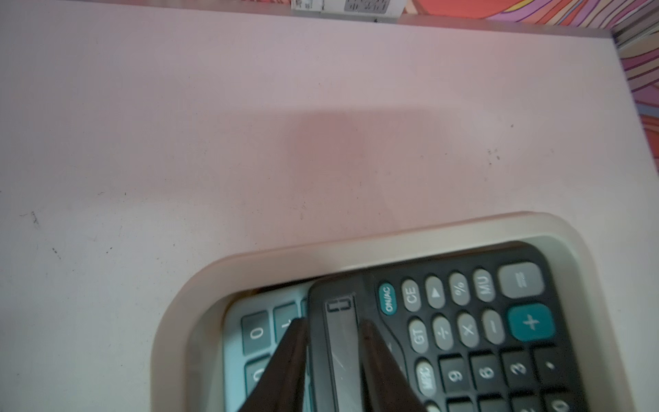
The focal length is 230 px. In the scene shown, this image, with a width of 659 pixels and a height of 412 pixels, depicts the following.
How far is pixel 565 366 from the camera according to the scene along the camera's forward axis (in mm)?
129

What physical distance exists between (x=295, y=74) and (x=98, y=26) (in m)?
0.201

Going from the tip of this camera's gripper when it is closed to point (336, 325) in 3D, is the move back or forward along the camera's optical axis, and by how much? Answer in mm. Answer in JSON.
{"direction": "forward", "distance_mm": 39}

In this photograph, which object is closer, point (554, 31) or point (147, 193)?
point (147, 193)

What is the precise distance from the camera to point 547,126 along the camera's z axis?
13.26 inches

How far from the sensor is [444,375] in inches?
5.12

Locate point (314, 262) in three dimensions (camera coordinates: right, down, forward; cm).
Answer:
(-0.7, 2.4, 10.1)

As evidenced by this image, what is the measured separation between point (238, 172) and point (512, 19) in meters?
0.492

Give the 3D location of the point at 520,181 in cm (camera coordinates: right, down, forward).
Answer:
(25.6, -2.7, 31.0)

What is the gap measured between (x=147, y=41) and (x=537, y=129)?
0.503m

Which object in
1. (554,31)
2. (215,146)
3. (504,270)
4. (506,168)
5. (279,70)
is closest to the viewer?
(504,270)

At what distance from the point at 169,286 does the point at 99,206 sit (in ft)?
0.305

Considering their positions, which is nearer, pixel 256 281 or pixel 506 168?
pixel 256 281

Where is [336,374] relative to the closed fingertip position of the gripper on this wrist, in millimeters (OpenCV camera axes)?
(4, 41, 35)

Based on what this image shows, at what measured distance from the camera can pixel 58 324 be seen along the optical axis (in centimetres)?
19.0

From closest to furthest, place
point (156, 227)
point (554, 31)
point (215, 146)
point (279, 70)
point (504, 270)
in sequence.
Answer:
point (504, 270)
point (156, 227)
point (215, 146)
point (279, 70)
point (554, 31)

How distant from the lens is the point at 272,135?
252 millimetres

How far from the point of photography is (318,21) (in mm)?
290

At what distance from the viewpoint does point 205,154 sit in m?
0.235

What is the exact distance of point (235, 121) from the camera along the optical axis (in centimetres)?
24.7

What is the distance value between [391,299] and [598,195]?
411mm

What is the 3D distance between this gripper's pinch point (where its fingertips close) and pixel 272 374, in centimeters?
3.1

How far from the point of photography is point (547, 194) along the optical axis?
31.5 cm

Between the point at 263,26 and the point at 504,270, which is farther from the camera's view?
the point at 263,26

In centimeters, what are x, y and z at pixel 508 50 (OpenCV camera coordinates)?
(27.0, -21.6, 34.8)

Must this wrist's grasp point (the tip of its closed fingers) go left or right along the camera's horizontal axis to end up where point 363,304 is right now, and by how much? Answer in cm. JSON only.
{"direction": "right", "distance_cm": 2.0}

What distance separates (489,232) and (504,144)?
0.875 feet
